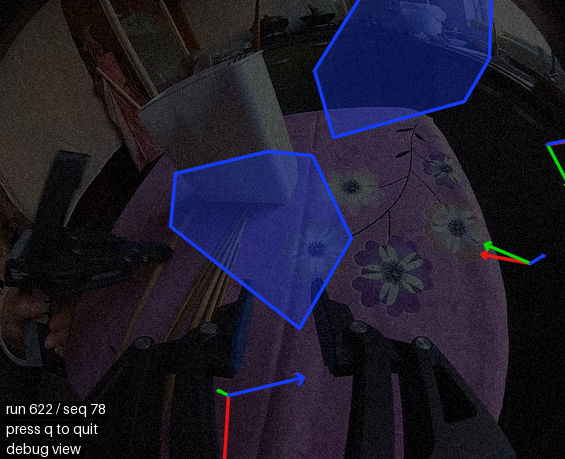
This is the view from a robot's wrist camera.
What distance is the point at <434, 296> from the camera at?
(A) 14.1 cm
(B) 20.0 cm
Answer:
(A)
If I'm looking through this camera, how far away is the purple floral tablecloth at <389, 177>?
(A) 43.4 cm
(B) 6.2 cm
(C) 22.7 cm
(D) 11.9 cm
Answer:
(C)
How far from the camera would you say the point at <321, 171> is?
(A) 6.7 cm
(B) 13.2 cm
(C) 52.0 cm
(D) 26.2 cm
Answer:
(D)
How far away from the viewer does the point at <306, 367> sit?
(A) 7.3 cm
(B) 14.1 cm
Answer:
(B)
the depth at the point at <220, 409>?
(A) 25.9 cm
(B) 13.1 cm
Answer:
(B)
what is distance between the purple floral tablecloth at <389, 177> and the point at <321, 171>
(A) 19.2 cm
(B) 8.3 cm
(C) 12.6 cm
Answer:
(B)
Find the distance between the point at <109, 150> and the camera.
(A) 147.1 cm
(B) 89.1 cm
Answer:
(B)
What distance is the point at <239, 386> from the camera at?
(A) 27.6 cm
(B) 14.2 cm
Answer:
(B)
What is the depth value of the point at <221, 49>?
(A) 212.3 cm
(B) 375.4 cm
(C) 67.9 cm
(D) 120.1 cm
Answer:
(D)
